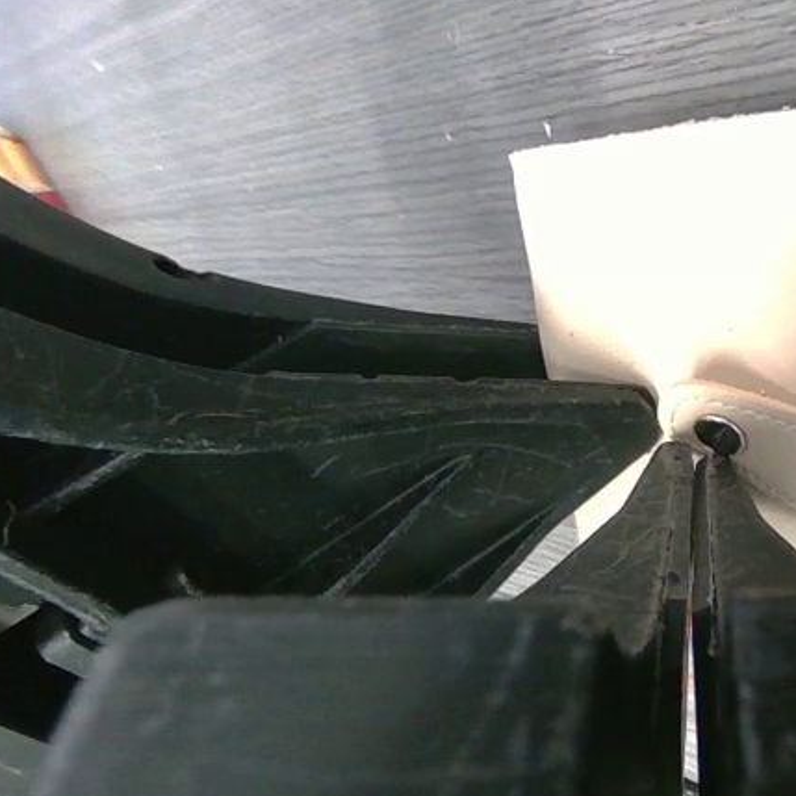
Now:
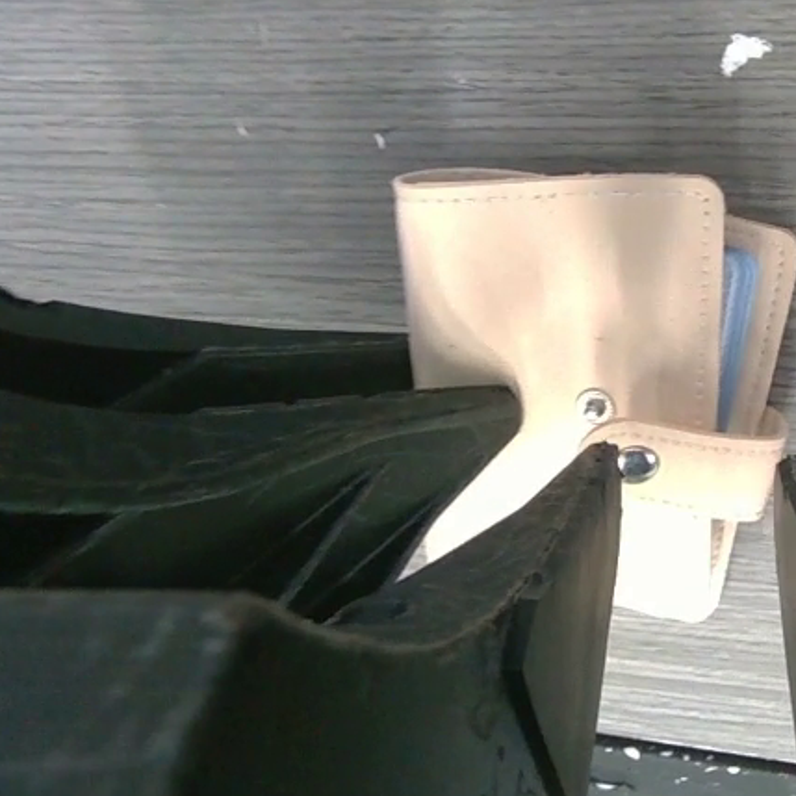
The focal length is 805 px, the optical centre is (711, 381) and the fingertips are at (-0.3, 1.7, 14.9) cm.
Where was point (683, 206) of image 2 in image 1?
out of view
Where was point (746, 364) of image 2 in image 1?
out of view
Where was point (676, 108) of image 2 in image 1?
out of view
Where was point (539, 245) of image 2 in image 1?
[646, 210]
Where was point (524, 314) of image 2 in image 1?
[641, 294]
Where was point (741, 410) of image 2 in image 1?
out of view
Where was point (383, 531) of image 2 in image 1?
[490, 533]
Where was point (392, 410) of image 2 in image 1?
[478, 395]
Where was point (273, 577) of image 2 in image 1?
[347, 553]
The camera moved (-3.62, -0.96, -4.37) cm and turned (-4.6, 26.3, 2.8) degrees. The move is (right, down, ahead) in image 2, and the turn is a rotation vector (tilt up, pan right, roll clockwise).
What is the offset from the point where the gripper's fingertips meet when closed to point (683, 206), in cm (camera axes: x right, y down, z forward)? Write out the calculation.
In image 1: out of view, so can't triangulate
Estimated depth ≈ 15.2 cm
Right of the camera = (x - centre x) * depth / focal length = (683 - 711) * 15.2 / 805 = -0.5 cm
Down from the camera = (y - centre y) * depth / focal length = (206 - 381) * 15.2 / 805 = -3.3 cm
Offset = (right, down, depth) - fingertips = (-0.5, -3.3, 15.2) - (-0.3, 1.7, 14.9) = (-0.2, -5.0, 0.3) cm
Between the fingers? no
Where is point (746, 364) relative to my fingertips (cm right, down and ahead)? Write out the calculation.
In image 1: out of view, so can't triangulate
Estimated depth ≈ 17.7 cm
Right of the camera = (x - centre x) * depth / focal length = (746 - 711) * 17.7 / 805 = 0.8 cm
Down from the camera = (y - centre y) * depth / focal length = (364 - 381) * 17.7 / 805 = -0.4 cm
Offset = (right, down, depth) - fingertips = (0.8, -0.4, 17.7) - (-0.3, 1.7, 14.9) = (1.1, -2.1, 2.8) cm
Between the fingers? no
